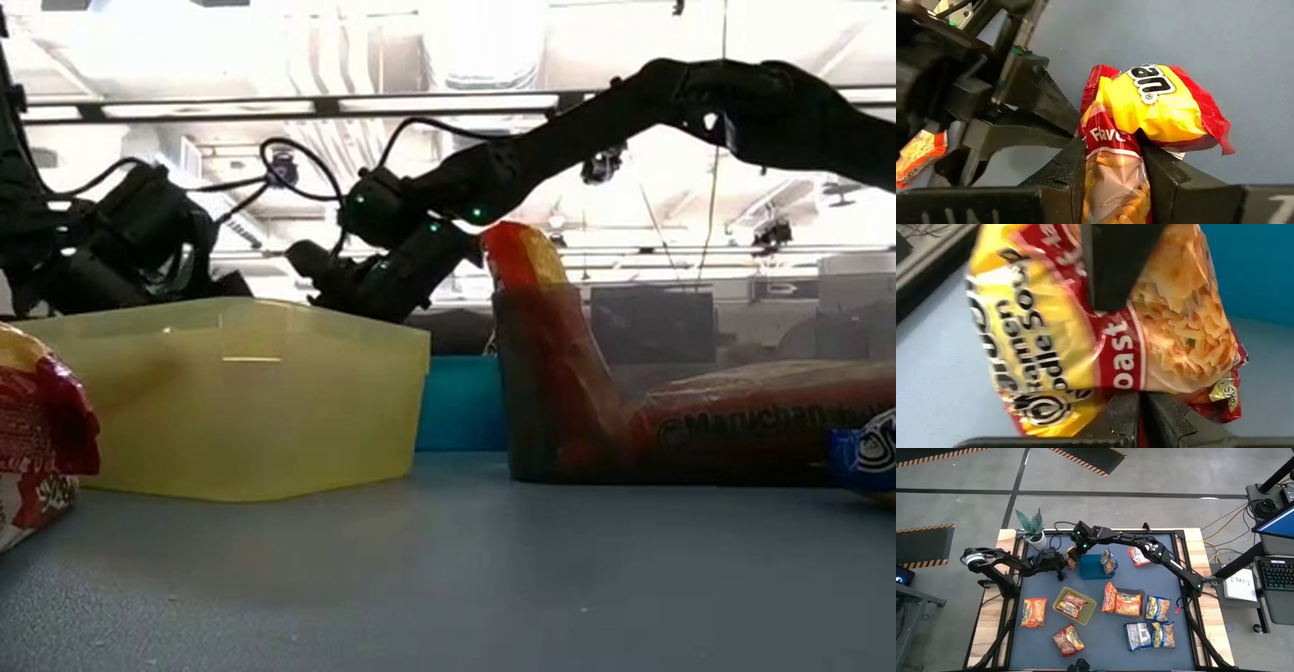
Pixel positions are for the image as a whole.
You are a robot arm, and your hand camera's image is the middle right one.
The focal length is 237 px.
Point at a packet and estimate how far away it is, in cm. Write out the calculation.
Location: (1101, 337)
Opposite edges: (977, 329), (1222, 308)
Apparent size = √((1222 − 977)² + (329 − 308)²) = 246 px
Physical size ≈ 9.0 cm
Distance = focal length × physical size / apparent size = 237 × 9.0 / 246 = 8.7 cm
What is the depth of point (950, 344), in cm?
15.4
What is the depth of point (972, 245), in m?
0.205
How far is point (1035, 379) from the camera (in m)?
0.083
